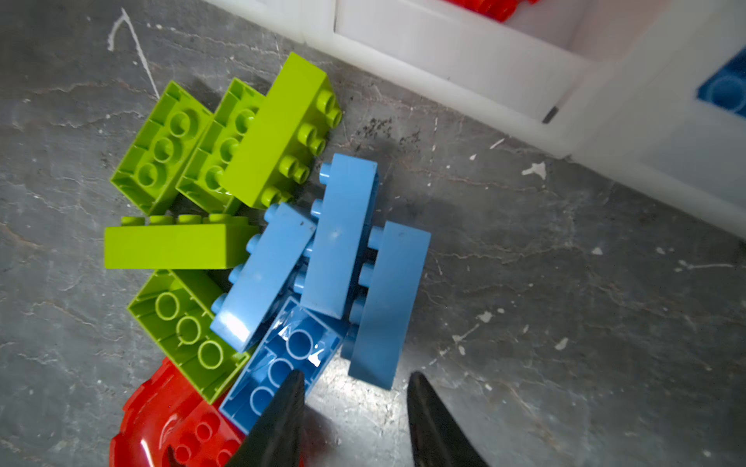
[request] Quick question: the lime green bricks at (278, 129) or the upturned blue brick at (278, 356), which is closer to the gripper's fingertips?
[reply] the upturned blue brick
[request] Is the blue bricks at (343, 243) located at a straight-line distance of at most 0.093 meters from the gripper's fingertips? Reply YES or NO.
[reply] YES
